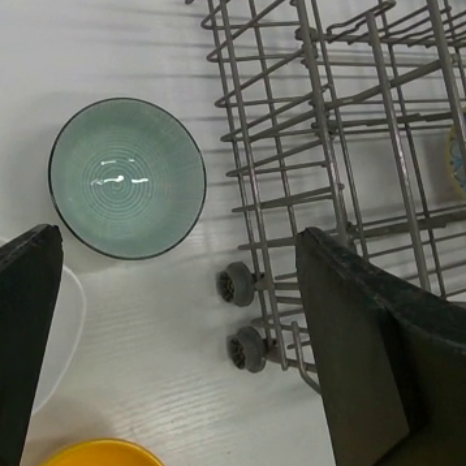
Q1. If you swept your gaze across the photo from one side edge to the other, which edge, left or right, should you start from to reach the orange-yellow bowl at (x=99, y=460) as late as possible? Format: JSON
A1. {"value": "right"}

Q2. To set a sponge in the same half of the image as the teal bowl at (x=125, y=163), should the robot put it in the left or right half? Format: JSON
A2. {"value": "left"}

